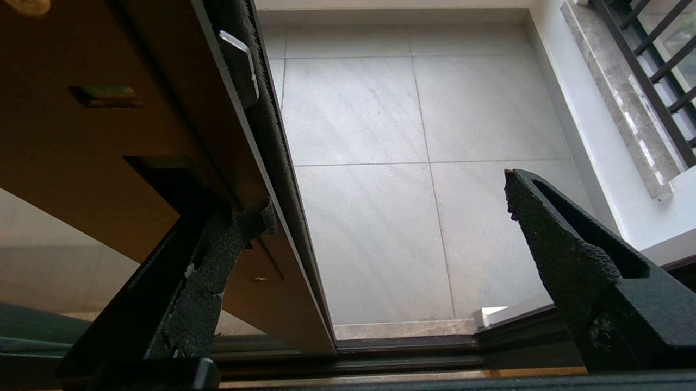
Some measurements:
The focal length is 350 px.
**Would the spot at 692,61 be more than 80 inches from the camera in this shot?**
No

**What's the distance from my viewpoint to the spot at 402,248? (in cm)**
Roughly 127.3 centimeters.

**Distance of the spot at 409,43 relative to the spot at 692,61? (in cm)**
It's about 105.7 centimeters.

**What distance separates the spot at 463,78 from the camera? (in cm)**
I'd say 163.2 centimeters.

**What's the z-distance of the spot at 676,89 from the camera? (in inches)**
Estimated at 45.0 inches.

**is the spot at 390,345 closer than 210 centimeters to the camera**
Yes

